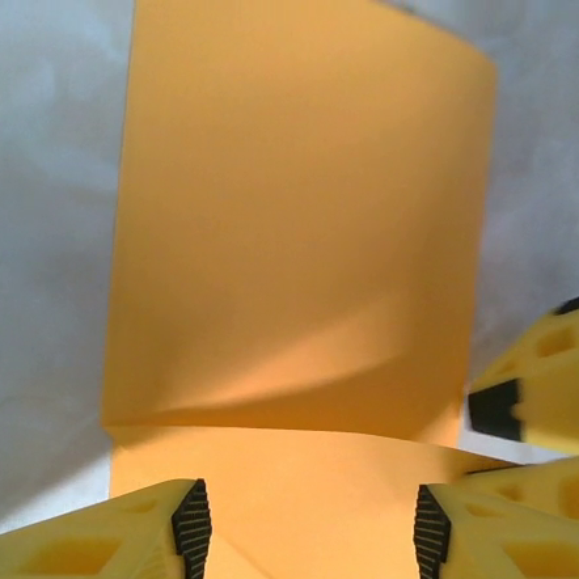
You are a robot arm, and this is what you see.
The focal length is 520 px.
Query: sideways + vertical offset from gripper axis to the orange-yellow paper at (309,138)
Answer in inches.
Result: 0.0 inches to the left, 2.2 inches up
Query: Along the approach axis only, how far from the fingertips to the orange-yellow paper at (309,138)? Answer in inches.
Result: 2.2 inches
